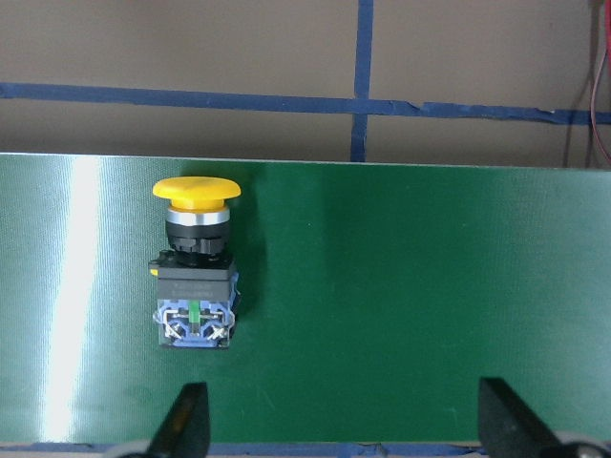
Estimate how far the spot at pixel <256, 264> lies from the spot at pixel <502, 59> in the physical scene.
Answer:
Approximately 21.3 centimetres
The spot at pixel <539, 137> to the spot at pixel <65, 426>, how far?
Answer:
Approximately 33.6 centimetres
What's the depth to the spot at pixel <246, 34>?
Answer:
Approximately 28.6 centimetres
For the log: distance between the spot at pixel <437, 253> and the spot at pixel <246, 34>?
Answer:
Approximately 18.2 centimetres
Determine whether the spot at pixel <356, 358> is positioned at a distance of less than 50 centimetres from the camera.
Answer:
Yes
depth of the spot at pixel <437, 253>
Answer:
Approximately 23.5 centimetres
Is it the spot at pixel <65, 426> or the spot at pixel <502, 59> that's farther from the camera?
Answer:
The spot at pixel <502, 59>
Estimate the camera's range to the spot at pixel <539, 137>.
Answer:
Approximately 30.0 centimetres
